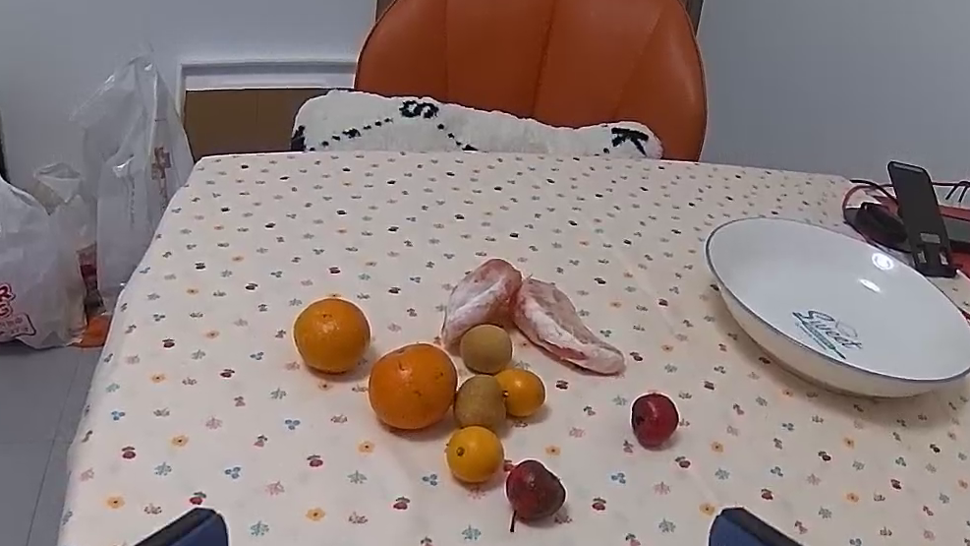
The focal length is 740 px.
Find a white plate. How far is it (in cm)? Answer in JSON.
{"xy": [849, 316], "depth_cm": 49.3}
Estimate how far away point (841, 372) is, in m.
0.383
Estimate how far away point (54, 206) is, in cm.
151.5
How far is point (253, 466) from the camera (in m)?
0.322
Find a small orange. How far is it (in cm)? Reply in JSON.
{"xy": [412, 382], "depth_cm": 33.8}
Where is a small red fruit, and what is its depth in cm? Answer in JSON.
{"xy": [653, 409], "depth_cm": 35.8}
